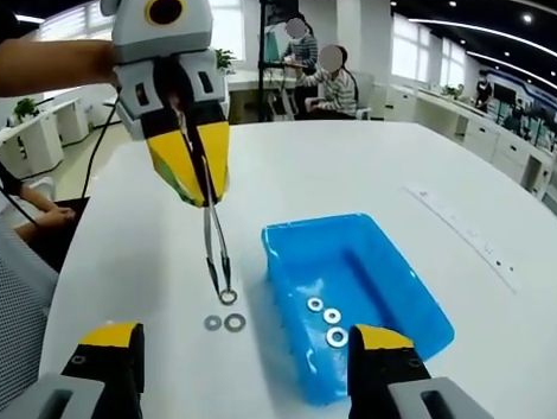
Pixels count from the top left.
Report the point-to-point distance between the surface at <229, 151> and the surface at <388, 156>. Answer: Roughly 15.3 inches
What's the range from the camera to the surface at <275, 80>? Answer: Roughly 77.4 inches
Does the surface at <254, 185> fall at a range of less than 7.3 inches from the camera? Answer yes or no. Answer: No
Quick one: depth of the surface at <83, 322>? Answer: Roughly 7.0 inches
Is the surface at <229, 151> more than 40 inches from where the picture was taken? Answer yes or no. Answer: No
